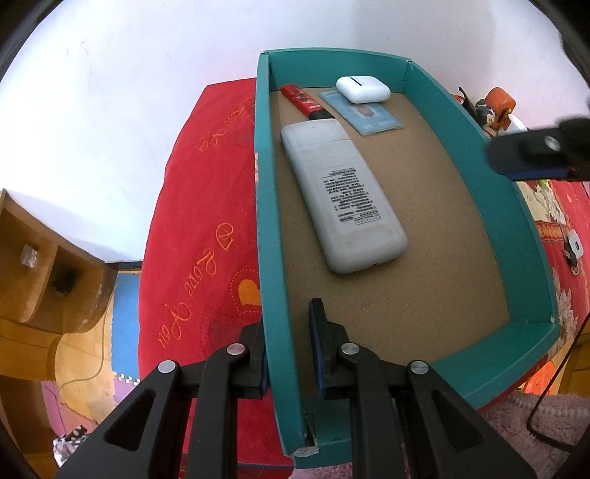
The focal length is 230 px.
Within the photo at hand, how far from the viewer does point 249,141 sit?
0.205 m

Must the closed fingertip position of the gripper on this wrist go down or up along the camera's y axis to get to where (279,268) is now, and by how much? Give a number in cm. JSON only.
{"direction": "up", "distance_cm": 2.6}

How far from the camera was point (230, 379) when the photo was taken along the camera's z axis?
64 mm

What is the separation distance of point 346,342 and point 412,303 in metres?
0.070

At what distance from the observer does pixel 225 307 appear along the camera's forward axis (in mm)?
137

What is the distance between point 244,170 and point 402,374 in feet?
0.614

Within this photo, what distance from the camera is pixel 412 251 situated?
141 millimetres

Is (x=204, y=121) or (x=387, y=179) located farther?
(x=204, y=121)

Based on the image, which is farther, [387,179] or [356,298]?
[387,179]

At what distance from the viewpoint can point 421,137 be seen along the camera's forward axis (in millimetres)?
187

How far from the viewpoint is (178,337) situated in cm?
13.2

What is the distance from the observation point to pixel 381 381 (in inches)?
2.33

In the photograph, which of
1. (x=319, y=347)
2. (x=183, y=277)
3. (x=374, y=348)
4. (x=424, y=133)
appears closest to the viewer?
(x=319, y=347)

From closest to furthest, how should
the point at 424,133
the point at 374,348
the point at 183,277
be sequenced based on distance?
the point at 374,348, the point at 183,277, the point at 424,133

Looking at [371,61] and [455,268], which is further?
[371,61]

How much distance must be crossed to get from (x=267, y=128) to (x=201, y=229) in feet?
0.299

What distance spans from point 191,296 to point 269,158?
104 millimetres

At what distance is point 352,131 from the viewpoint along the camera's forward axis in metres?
0.187

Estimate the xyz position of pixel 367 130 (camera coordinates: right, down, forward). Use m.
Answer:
(0.068, -0.108, 0.182)

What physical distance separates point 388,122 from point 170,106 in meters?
0.338

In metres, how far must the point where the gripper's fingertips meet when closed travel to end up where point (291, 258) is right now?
0.029

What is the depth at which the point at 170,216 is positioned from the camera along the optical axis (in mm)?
175

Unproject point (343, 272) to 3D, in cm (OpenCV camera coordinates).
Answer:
(2.8, 1.5, 12.8)

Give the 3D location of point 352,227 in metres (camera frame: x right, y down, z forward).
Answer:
(0.034, -0.011, 0.130)

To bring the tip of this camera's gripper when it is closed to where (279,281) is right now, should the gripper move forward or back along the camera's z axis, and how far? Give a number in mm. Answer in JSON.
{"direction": "back", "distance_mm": 43}

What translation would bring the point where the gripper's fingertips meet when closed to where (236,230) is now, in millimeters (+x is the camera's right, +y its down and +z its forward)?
(-42, -46, 30)

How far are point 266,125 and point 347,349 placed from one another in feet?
0.420
